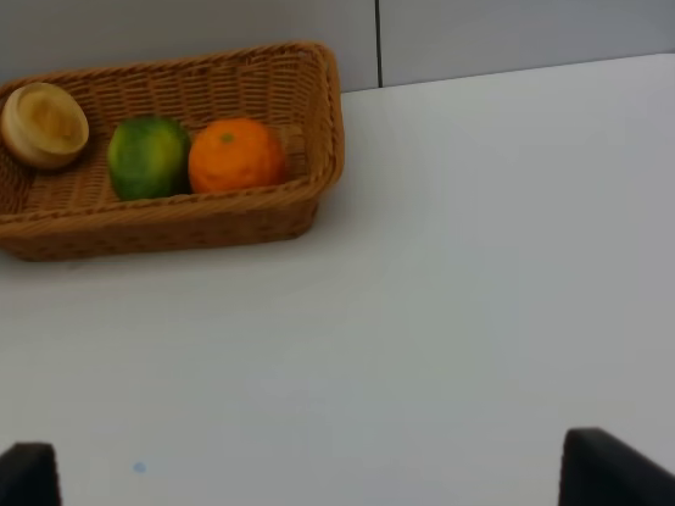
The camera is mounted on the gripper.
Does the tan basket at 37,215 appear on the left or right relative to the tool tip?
That's left.
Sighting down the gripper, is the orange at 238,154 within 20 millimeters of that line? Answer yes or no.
no
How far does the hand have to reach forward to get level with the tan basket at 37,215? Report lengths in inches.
15.6 inches forward.
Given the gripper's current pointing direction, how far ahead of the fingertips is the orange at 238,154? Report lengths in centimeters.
42.2 centimeters in the pointing direction.
